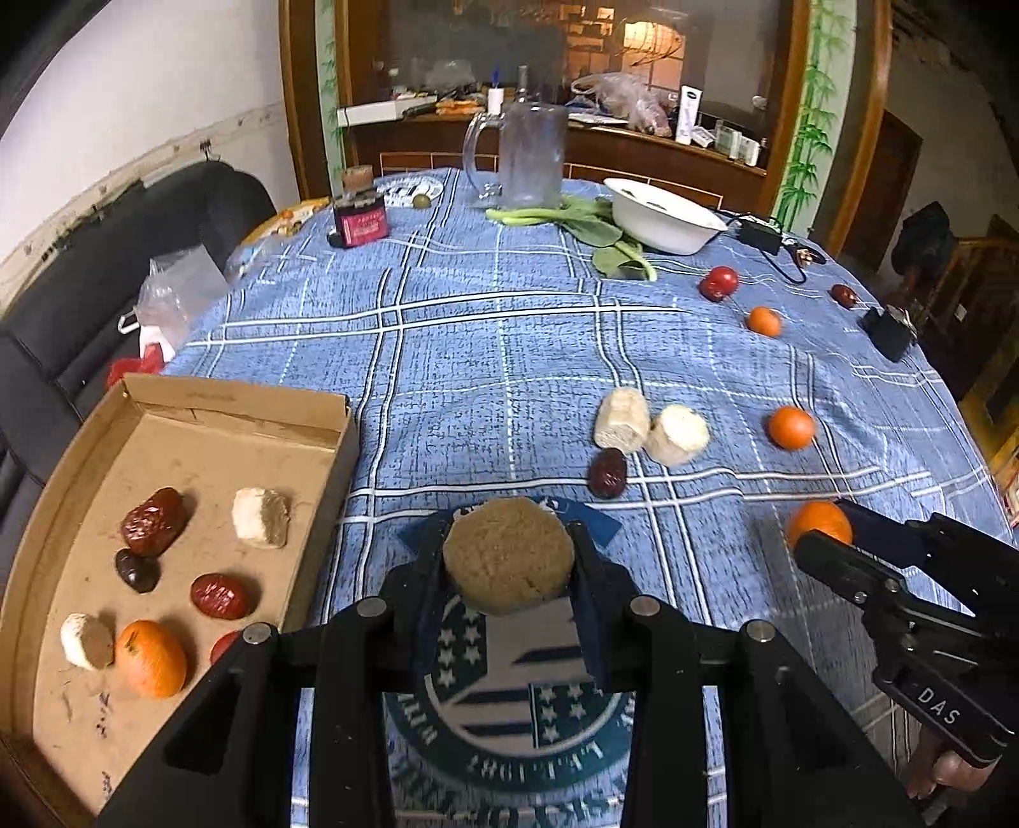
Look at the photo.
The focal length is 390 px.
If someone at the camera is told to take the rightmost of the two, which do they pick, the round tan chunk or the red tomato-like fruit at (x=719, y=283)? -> the red tomato-like fruit
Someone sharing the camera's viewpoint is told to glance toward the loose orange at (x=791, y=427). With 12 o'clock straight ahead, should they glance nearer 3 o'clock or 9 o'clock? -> 3 o'clock
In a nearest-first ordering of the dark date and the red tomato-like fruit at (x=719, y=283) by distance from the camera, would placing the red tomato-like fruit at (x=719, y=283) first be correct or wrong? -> wrong
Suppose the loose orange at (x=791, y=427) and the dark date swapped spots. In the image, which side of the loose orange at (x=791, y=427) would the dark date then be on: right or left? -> right
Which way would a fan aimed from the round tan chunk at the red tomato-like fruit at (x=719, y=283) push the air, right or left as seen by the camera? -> right
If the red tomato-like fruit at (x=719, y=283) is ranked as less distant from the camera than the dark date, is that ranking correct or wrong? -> wrong
